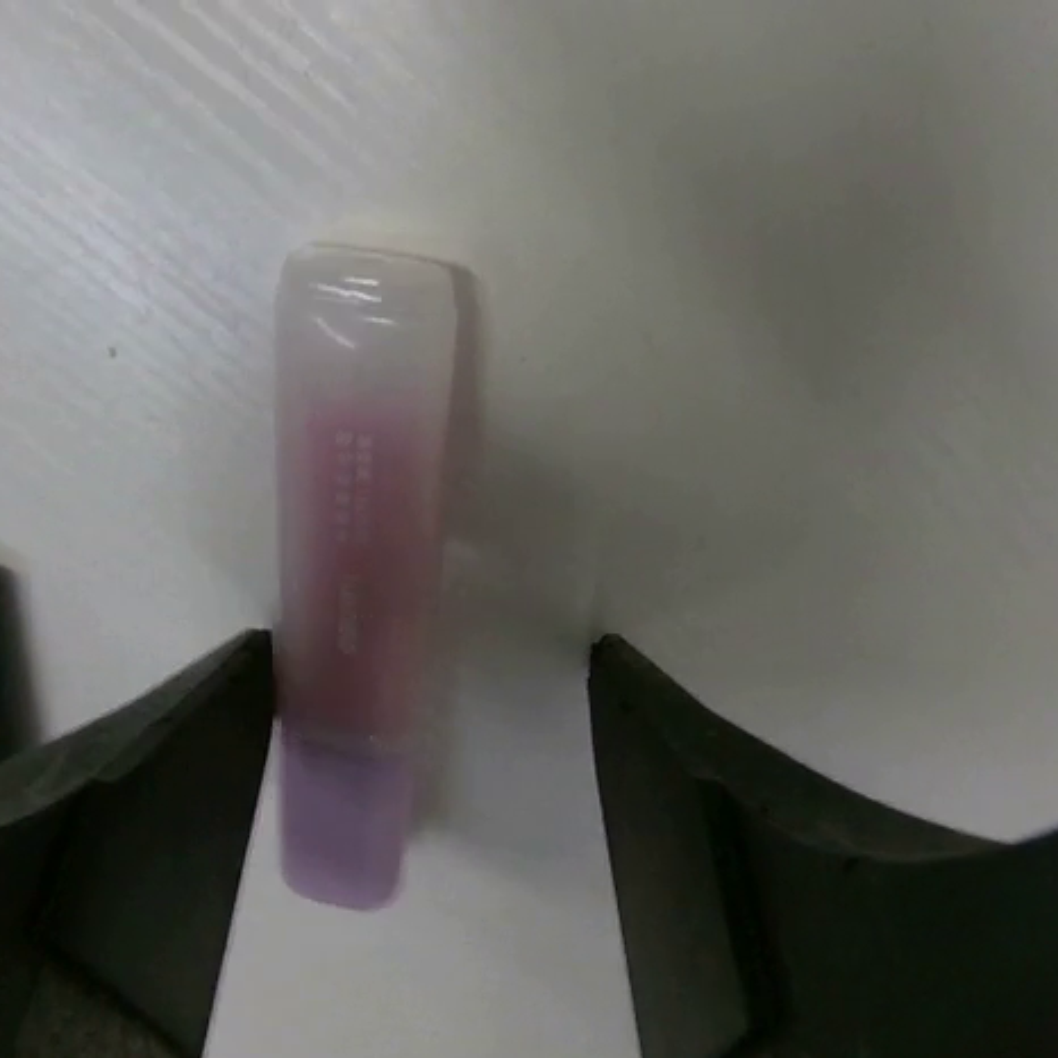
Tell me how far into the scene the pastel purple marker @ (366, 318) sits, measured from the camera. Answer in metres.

0.114

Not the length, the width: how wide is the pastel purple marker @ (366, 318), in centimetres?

2.3

